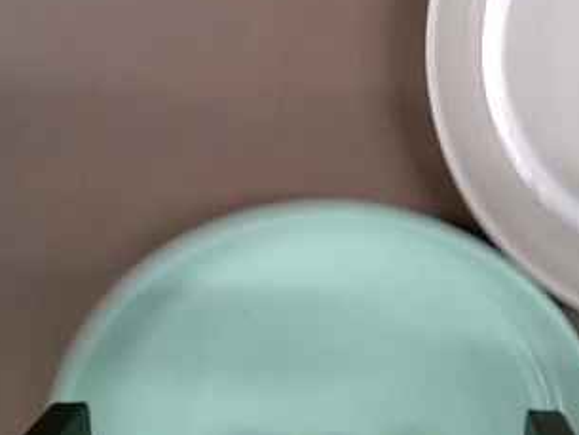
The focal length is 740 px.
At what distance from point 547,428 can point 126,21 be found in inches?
7.67

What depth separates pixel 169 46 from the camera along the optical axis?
0.261 meters

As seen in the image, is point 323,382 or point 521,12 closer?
point 521,12

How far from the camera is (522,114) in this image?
246mm

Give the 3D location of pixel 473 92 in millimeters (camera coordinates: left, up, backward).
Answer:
(-62, 42, -240)

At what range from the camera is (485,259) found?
24.1cm

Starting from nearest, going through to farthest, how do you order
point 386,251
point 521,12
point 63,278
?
point 521,12, point 386,251, point 63,278

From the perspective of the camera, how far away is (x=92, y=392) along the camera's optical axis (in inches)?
10.64

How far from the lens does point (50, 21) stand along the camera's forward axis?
263mm

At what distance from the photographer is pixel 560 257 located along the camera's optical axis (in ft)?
0.806

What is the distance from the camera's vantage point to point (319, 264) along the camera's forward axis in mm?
266

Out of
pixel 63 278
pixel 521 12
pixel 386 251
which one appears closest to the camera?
pixel 521 12

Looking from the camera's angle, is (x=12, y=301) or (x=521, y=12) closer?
(x=521, y=12)

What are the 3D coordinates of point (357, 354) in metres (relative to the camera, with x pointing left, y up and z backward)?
(-0.026, -0.050, -0.273)

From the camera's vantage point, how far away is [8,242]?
281mm

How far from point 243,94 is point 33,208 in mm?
88

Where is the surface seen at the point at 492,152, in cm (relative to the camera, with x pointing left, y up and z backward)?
(-6.9, 2.2, -24.3)

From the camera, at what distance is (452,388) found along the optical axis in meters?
0.272

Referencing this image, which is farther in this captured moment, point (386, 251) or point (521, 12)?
point (386, 251)

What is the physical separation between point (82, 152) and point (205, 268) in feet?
0.202

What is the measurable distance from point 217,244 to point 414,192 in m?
0.072

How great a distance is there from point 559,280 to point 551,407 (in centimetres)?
5.3

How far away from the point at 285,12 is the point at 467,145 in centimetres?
7.9
